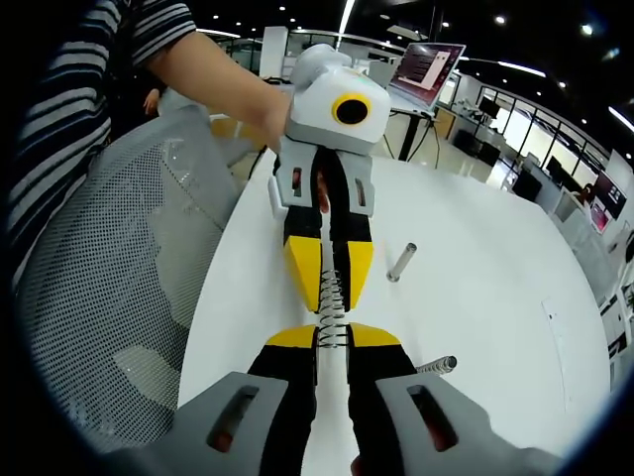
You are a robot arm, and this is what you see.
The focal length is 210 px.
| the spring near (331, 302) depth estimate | 12.8 cm |
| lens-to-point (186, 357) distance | 14.3 cm |
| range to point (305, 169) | 15.1 cm |
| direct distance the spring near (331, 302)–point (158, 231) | 21.5 cm |
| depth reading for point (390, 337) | 8.5 cm |
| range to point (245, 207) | 30.4 cm |
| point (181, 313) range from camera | 19.1 cm |
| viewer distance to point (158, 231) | 19.0 cm |
